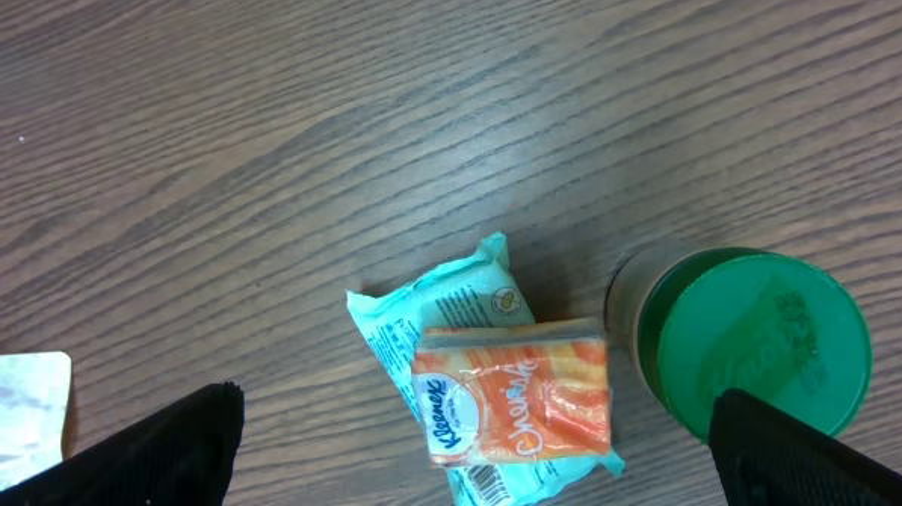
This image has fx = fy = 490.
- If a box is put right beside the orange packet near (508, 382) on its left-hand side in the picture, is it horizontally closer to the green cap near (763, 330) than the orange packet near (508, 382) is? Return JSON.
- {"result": "no"}
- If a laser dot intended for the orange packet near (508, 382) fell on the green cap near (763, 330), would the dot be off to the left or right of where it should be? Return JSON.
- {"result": "right"}
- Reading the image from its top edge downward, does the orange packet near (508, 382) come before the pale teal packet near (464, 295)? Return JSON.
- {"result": "no"}
